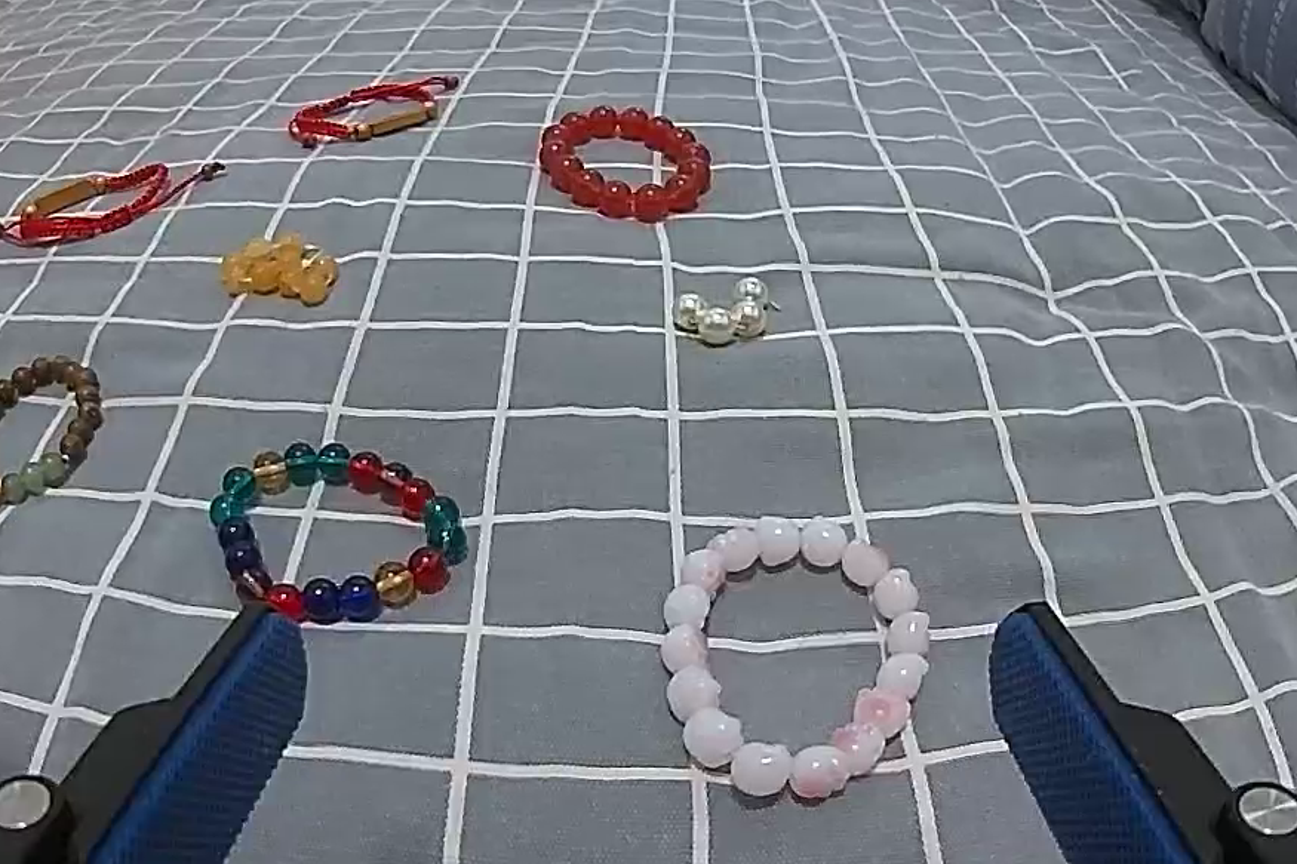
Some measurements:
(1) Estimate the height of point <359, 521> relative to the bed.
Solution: 0.0 inches.
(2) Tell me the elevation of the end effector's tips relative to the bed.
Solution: 2.7 inches.
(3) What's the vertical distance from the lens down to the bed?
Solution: 7.1 inches.
